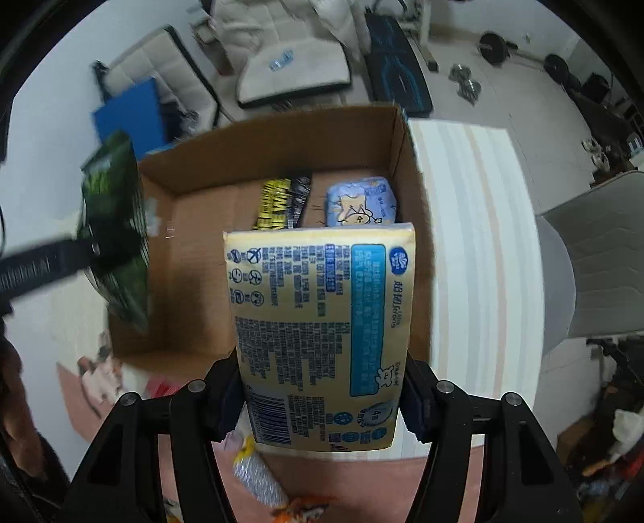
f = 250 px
[request] For this image, determine the depth of the surface at column 242, row 83. [cm] Digits only.
[reply] 71.2
[request] What's the depth of the surface at column 154, row 256 in this frame? [cm] Digits only.
[reply] 30.2
[request] the depth at the surface at column 359, row 215? [cm] Digits only.
[reply] 23.9
[request] If you stretched a string from the surface at column 359, row 215 straight to the surface at column 510, row 183, how long would it be? [cm] Digits only.
[reply] 23.7
[request] Can you tell how far the surface at column 221, row 375 is from the camera? [cm] Digits only.
[reply] 8.0
